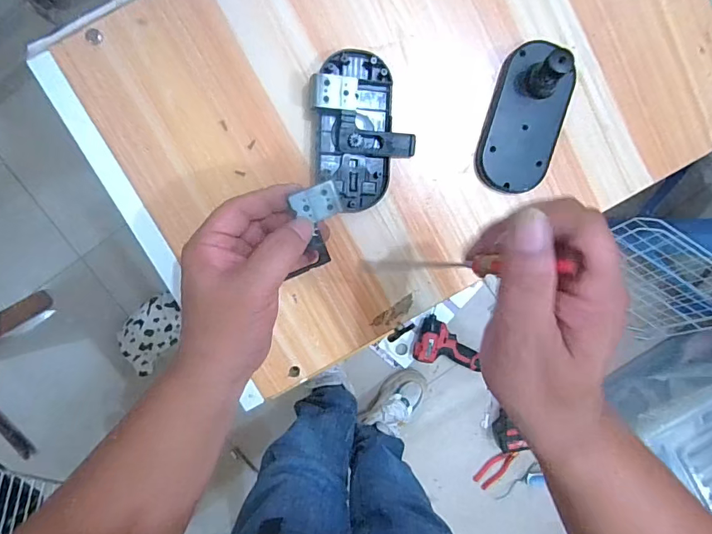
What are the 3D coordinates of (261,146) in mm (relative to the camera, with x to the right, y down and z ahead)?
(-81, -104, 384)

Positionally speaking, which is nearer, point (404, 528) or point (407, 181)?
point (407, 181)

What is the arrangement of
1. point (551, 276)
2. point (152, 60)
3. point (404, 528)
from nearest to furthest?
point (551, 276), point (152, 60), point (404, 528)

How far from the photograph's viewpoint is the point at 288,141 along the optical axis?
1.261 feet

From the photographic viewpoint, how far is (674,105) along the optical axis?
403mm

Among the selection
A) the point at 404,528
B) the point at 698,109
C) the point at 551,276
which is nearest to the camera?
the point at 551,276

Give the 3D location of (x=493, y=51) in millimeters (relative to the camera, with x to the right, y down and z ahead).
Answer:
(118, -186, 384)

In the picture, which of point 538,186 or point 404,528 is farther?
point 404,528

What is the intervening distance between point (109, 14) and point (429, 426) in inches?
45.49

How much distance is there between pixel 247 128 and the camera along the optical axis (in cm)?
38.1

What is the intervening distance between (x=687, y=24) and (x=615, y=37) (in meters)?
0.07

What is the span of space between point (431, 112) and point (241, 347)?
25.5 cm

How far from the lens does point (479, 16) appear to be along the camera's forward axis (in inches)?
14.95

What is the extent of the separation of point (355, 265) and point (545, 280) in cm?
20.6

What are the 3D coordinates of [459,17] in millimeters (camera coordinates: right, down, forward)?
(88, -212, 379)

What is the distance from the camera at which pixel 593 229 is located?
0.22 m

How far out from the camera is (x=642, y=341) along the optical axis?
1.25 metres

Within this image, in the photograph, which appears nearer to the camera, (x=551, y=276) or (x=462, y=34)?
(x=551, y=276)

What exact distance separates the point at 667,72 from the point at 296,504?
27.36 inches

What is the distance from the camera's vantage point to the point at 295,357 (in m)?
0.41

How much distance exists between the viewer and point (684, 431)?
95.4 centimetres

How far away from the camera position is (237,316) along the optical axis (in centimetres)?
28.4

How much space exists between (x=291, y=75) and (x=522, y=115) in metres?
0.20
